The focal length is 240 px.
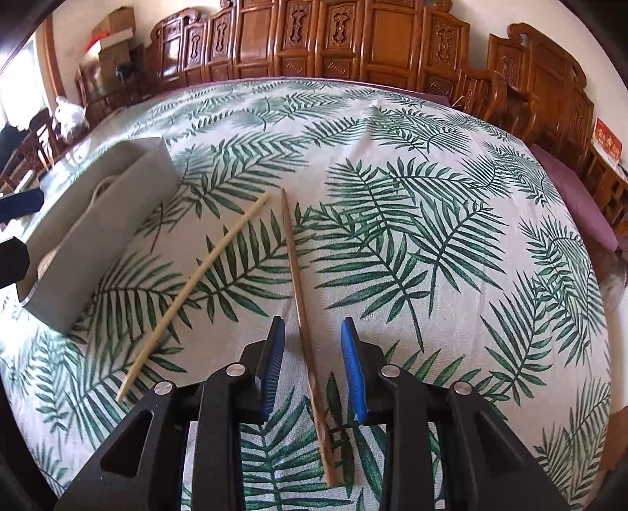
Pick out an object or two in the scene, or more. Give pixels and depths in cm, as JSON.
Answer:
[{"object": "dark brown chopstick", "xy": [299, 300], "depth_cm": 14.2}, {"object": "leaf-print tablecloth", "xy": [451, 243], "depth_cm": 16.6}]

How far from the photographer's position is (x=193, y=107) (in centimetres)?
39.2

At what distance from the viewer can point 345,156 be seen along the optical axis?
23.3cm

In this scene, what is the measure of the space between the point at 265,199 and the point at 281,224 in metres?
0.031

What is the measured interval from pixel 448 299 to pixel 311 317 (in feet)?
0.293

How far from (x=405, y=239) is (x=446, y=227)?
4.5cm

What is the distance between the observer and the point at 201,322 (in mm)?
133

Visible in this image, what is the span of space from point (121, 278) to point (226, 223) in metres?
0.101

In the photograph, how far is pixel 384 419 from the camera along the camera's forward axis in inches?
2.46

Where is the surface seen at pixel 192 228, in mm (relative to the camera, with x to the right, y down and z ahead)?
(-97, -29, 177)

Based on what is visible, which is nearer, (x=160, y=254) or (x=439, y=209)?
(x=160, y=254)

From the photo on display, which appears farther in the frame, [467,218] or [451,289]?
[467,218]

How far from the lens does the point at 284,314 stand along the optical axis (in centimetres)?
13.7

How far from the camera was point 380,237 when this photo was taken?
0.169 meters

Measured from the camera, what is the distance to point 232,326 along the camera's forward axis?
0.132 metres

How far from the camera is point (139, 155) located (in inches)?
8.26

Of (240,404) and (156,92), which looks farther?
(156,92)

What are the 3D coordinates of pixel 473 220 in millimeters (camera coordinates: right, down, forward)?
(144, -40, 179)
